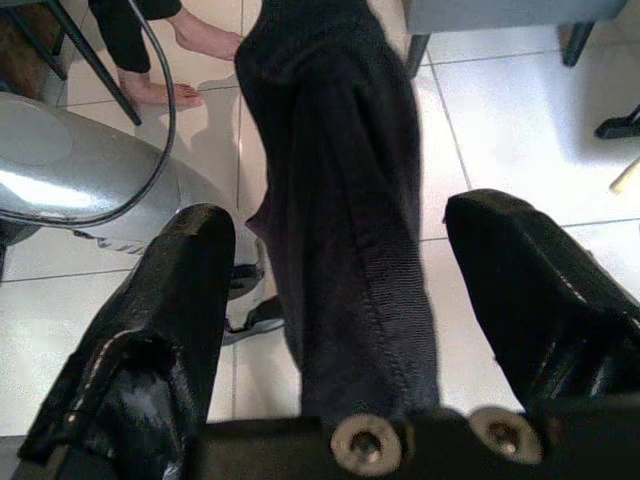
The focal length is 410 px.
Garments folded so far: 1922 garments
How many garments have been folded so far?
A total of 1922 garments have been folded so far.
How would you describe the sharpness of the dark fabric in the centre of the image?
The dark fabric appears somewhat blurred and grainy.
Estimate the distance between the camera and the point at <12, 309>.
91.0 centimetres
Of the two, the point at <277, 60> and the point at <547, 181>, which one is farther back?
the point at <547, 181>
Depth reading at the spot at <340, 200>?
10.4 centimetres
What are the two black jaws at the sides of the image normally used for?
Gripping and holding objects
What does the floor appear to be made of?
Light-coloured ceramic tiles
